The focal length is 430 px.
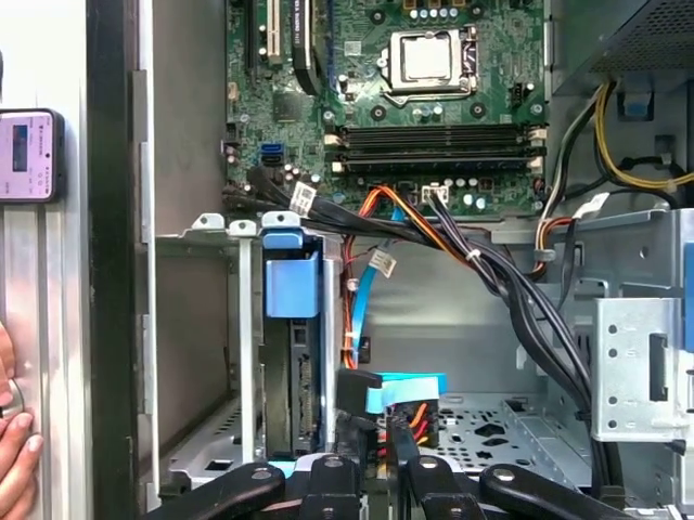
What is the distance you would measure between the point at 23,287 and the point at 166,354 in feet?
0.745

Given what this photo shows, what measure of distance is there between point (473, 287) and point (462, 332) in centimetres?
3.7

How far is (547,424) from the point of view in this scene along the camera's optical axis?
1.003 feet

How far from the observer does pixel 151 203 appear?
0.188 meters

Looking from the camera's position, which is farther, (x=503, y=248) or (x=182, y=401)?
(x=503, y=248)

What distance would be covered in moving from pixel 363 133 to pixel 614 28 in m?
0.164

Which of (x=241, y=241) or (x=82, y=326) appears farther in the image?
(x=82, y=326)

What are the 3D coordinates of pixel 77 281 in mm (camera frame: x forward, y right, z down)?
(370, -235, 14)

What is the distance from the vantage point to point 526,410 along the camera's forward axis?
13.04 inches

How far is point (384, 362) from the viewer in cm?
34.8

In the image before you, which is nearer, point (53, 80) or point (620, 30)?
point (620, 30)

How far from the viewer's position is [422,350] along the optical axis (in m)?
0.346

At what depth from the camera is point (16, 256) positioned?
14.72 inches

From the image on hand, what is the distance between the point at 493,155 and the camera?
12.45 inches

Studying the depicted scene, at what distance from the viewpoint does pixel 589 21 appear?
0.268m

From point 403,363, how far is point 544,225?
150mm

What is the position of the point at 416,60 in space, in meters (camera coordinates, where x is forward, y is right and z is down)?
(0.322, 0.053, -0.155)
